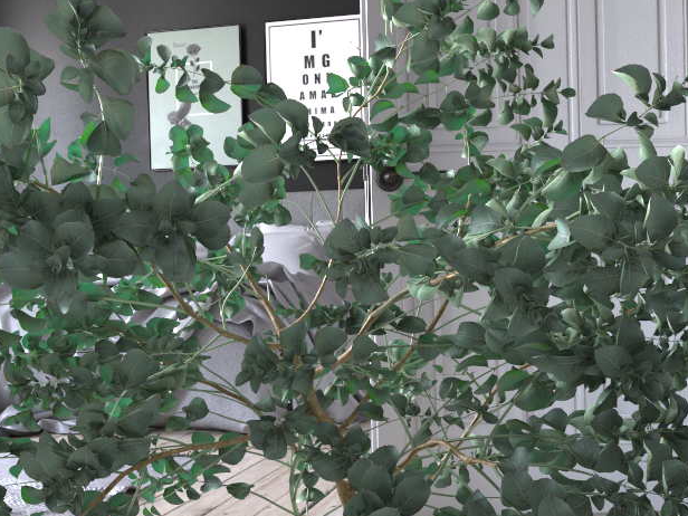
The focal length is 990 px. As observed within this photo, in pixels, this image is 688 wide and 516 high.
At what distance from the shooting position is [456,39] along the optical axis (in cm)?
106

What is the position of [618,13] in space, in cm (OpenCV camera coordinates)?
(79, -71, 286)

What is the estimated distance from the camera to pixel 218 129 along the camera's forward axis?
7597mm

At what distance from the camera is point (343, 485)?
113 centimetres

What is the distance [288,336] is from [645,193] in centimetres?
30

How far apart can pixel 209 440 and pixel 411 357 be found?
1.07ft

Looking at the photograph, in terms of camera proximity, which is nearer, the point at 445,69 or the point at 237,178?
the point at 237,178

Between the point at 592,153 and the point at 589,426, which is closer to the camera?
the point at 592,153

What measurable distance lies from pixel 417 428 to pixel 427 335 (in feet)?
5.92

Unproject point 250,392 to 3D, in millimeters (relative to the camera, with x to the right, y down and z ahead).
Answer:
(-417, 602, 4428)

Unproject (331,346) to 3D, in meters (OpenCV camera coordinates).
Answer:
(-0.01, 0.07, 0.81)

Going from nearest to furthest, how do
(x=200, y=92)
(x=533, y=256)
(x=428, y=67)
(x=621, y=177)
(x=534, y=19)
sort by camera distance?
(x=533, y=256) < (x=621, y=177) < (x=200, y=92) < (x=428, y=67) < (x=534, y=19)

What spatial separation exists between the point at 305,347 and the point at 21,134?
0.29 meters

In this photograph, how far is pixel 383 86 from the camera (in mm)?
1108

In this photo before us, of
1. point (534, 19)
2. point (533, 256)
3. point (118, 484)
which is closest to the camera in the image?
point (533, 256)

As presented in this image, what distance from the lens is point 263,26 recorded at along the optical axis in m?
7.49

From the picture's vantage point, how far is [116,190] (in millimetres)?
815

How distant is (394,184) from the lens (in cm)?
283

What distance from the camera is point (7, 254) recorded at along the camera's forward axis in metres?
0.62

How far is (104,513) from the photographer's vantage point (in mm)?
1050

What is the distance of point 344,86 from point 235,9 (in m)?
6.73

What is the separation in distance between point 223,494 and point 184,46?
510 cm
